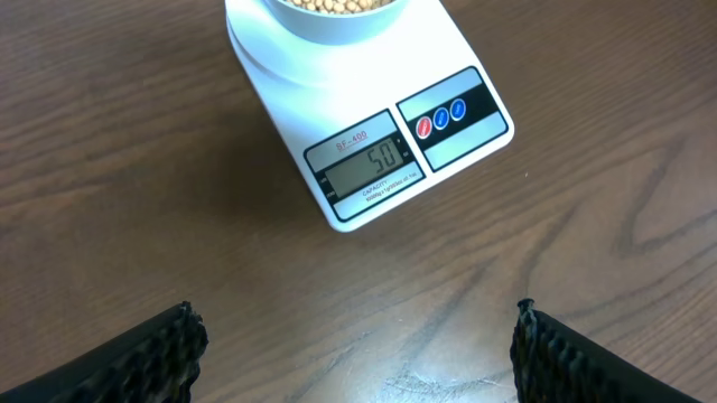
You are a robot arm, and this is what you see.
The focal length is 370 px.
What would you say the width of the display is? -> 2.0 cm
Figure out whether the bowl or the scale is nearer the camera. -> the bowl
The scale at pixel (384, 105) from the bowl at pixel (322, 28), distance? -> 6.8 cm
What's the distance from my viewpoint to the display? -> 24.9 cm
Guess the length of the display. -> 5.1 cm
